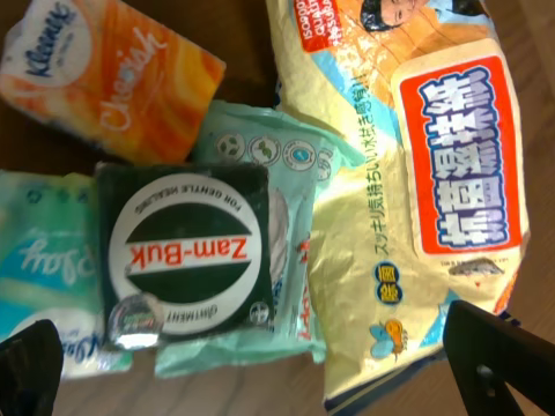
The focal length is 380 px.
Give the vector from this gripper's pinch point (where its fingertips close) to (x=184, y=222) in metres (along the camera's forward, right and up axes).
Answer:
(0.037, -0.024, 0.029)

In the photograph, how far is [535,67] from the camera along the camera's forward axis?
0.306 metres

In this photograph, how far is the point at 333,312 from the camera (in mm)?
180

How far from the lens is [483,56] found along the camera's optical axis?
0.166 metres

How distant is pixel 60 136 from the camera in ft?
0.506

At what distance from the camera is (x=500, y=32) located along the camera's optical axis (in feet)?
0.940

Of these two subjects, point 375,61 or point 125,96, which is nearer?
point 125,96

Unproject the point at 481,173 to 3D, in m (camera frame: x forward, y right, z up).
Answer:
(0.173, 0.089, 0.015)

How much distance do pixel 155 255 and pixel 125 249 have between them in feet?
0.034

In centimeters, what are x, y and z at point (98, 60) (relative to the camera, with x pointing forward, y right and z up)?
(13.4, -6.7, 5.5)

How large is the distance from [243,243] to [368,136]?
0.084m

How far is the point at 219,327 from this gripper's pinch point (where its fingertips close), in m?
0.043

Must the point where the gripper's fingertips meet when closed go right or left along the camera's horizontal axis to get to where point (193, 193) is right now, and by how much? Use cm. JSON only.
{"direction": "left", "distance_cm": 2.1}

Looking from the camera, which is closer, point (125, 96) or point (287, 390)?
point (125, 96)

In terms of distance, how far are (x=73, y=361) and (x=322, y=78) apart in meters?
0.152

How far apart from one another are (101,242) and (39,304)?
3.4 centimetres

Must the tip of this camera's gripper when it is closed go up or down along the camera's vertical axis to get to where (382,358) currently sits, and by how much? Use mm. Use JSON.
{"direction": "down", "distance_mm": 33}

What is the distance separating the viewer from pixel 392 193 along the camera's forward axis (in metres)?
0.195

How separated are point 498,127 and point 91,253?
0.173m

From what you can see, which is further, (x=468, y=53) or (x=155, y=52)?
(x=468, y=53)

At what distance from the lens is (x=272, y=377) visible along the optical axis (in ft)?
0.650

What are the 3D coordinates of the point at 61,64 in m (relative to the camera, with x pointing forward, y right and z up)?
(0.130, -0.079, 0.053)

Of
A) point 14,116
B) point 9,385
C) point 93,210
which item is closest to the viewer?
point 9,385

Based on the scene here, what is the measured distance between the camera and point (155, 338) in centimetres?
12.2

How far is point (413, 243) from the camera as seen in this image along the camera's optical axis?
185 millimetres

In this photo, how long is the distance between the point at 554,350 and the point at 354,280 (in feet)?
0.366

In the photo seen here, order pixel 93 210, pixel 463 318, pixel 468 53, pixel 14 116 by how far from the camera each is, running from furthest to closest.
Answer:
pixel 468 53
pixel 14 116
pixel 93 210
pixel 463 318
